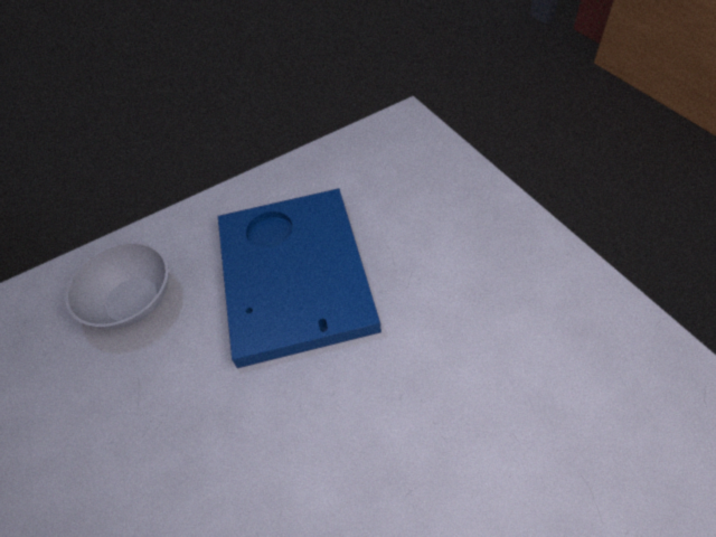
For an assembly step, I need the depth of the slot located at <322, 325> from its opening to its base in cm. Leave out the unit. 1.4
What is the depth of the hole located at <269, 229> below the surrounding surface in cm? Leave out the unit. 1.0
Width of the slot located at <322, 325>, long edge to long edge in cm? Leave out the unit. 0.8
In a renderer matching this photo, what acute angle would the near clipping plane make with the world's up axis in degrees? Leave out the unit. 54
